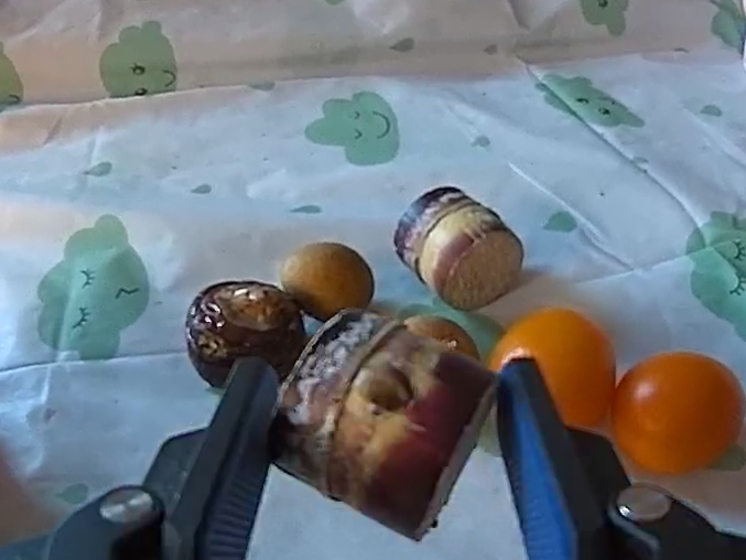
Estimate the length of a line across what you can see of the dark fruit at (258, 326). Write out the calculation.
True size ≈ 3.5 cm
Edges: (185, 341), (304, 318)
Apparent size = sqrt((304 - 185)^2 + (341 - 318)^2) = 121 px
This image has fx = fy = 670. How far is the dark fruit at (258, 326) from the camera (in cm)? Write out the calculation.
Depth = focal length * true size / apparent size = 670 * 3.5 / 121 = 19.4 cm
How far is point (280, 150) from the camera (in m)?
0.304
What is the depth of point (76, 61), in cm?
33.9
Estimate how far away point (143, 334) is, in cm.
20.7
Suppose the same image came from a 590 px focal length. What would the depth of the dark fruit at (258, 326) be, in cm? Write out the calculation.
Depth = focal length * true size / apparent size = 590 * 3.5 / 121 = 17.1 cm
